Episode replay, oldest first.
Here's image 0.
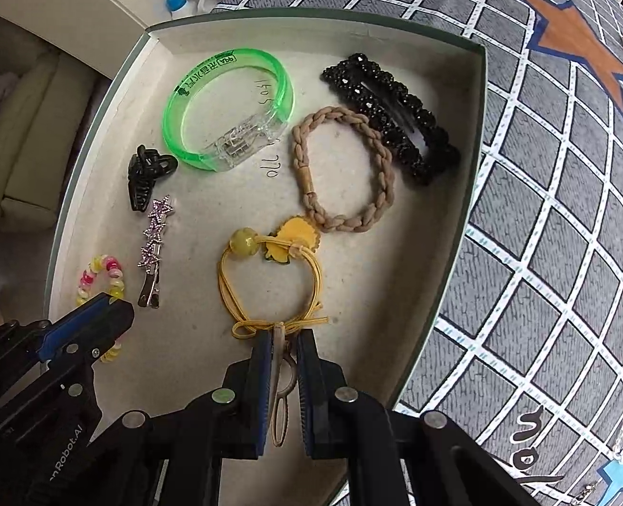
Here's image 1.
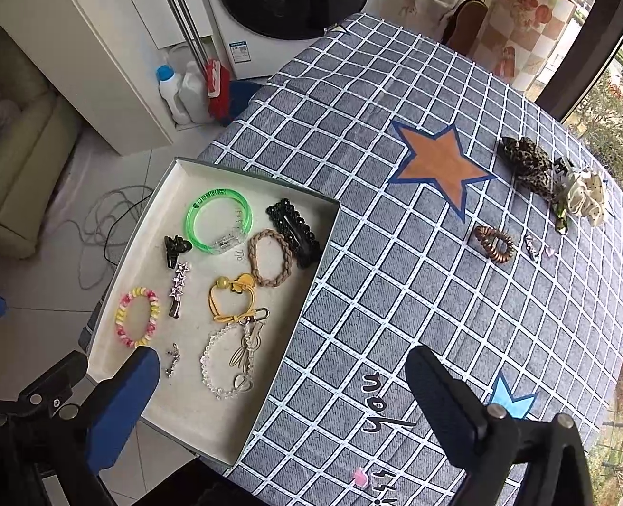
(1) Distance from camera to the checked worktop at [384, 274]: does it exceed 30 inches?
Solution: no
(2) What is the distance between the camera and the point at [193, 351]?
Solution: 11 inches
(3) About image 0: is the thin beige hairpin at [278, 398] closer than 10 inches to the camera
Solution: yes
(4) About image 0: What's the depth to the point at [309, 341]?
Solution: 4 inches
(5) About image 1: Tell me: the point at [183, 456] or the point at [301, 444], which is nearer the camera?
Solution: the point at [301, 444]
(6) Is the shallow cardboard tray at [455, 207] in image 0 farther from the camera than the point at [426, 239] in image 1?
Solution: no
